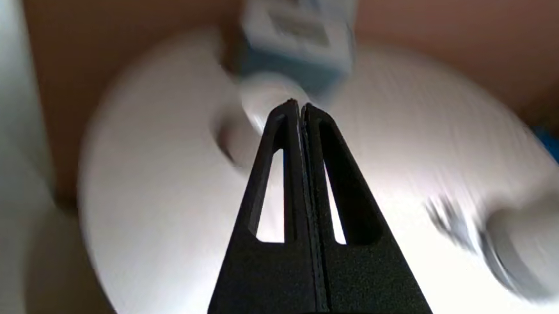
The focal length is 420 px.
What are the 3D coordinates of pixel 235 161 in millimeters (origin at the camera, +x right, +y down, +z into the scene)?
(-61, 6, 570)

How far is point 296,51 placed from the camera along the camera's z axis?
0.604 metres

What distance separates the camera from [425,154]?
70.6 cm

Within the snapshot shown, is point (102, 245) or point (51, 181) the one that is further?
point (51, 181)

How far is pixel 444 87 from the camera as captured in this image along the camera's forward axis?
0.824 m

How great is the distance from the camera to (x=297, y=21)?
2.110 ft

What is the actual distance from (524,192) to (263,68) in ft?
1.619

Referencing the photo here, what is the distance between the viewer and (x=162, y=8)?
2.280 ft

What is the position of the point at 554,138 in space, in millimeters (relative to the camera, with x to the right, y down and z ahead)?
(711, -49, 1098)

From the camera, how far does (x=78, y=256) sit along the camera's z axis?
3.777 feet

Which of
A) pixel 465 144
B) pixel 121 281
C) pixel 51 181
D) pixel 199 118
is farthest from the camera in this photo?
pixel 51 181

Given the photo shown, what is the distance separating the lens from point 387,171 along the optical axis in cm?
65.7

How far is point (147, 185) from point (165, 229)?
63mm

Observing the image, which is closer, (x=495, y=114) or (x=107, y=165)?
(x=107, y=165)

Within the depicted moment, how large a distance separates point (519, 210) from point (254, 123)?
16.02 inches

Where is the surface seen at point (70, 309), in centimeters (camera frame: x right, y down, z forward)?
(-55.1, 40.2, 108.5)

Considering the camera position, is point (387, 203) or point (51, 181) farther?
point (51, 181)

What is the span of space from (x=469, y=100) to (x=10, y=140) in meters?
1.245

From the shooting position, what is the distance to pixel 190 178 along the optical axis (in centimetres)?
53.8

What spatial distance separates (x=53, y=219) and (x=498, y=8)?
120.8 centimetres

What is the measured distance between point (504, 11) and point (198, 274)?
2.317ft

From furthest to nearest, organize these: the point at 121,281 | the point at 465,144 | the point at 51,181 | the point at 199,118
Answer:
the point at 51,181
the point at 465,144
the point at 199,118
the point at 121,281

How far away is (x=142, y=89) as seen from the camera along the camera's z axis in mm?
587
